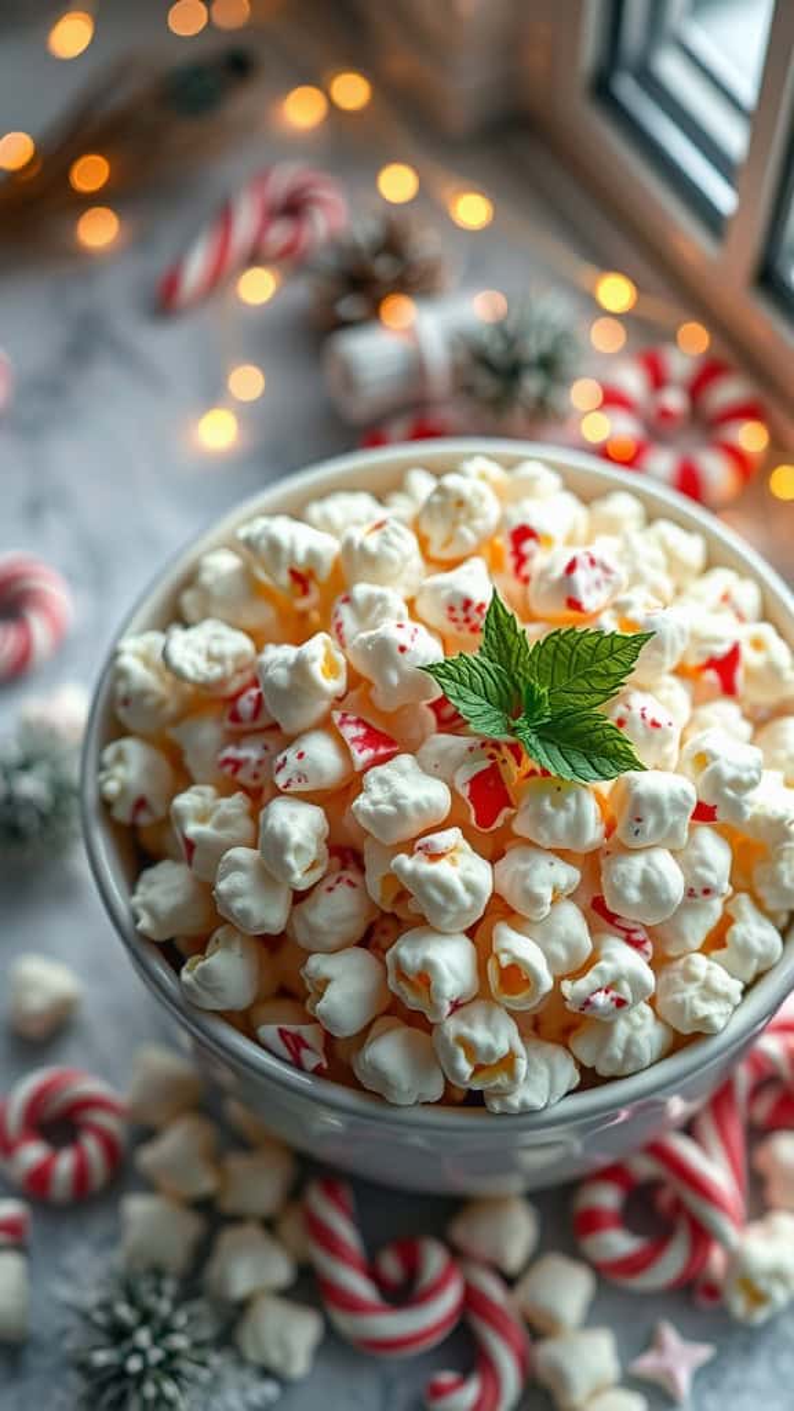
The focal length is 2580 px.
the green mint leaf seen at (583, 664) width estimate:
1.8 centimetres
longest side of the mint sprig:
5.3 centimetres
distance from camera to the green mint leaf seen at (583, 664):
56.9 centimetres
